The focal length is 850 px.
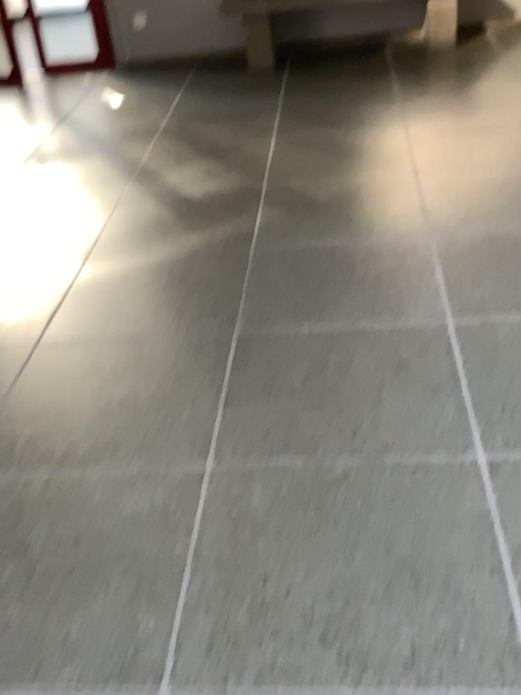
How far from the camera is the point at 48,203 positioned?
13.4 feet

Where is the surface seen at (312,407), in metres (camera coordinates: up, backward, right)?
(-0.17, -2.42, 0.15)

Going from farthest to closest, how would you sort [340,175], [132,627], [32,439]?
[340,175] → [32,439] → [132,627]

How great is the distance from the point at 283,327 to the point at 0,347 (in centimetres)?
98

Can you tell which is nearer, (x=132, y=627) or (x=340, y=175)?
(x=132, y=627)

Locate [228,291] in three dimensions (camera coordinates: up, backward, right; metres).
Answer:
(0.20, -3.09, -0.12)

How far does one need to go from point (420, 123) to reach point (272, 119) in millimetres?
887

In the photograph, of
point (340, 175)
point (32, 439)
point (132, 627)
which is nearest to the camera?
point (132, 627)

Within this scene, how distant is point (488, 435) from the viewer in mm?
2230

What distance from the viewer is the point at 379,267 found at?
312cm

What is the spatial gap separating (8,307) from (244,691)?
6.40 feet

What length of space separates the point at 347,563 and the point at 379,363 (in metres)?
0.81

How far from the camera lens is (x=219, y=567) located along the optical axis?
1.93 metres

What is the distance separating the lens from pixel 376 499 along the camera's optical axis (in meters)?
2.07

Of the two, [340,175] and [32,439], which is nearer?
[32,439]

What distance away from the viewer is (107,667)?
173 centimetres

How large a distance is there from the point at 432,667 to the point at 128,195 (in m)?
2.94

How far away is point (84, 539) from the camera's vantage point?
2059mm

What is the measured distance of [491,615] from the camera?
174 centimetres

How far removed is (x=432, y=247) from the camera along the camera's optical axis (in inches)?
126

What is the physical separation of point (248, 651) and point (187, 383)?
3.34 feet

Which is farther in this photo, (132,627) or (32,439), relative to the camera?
(32,439)

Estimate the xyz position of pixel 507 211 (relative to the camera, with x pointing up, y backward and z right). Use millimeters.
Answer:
(547, -3417, 994)
